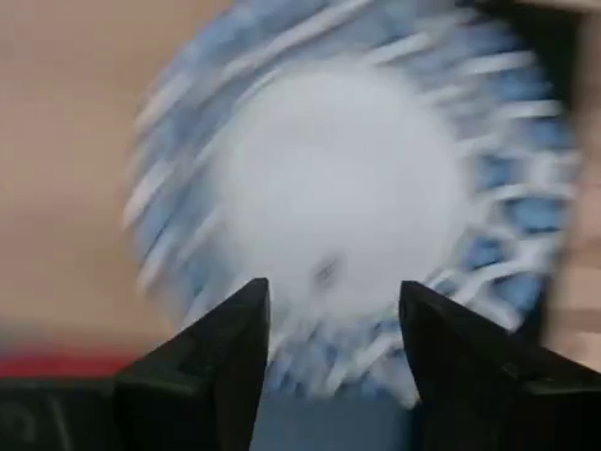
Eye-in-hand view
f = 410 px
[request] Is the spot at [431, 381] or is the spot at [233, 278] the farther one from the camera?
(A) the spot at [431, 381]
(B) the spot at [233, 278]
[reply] B
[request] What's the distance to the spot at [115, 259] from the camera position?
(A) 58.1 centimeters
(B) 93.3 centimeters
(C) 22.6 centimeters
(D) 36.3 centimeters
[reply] C
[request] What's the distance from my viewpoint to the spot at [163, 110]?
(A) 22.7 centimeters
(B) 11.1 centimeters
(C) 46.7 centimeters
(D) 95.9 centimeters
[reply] A
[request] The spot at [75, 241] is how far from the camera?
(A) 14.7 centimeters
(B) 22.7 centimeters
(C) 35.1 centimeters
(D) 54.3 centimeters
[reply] B
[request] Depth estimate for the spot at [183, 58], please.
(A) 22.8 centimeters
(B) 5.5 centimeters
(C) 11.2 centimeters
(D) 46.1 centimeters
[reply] A
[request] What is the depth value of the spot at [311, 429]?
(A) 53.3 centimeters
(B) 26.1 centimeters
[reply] B
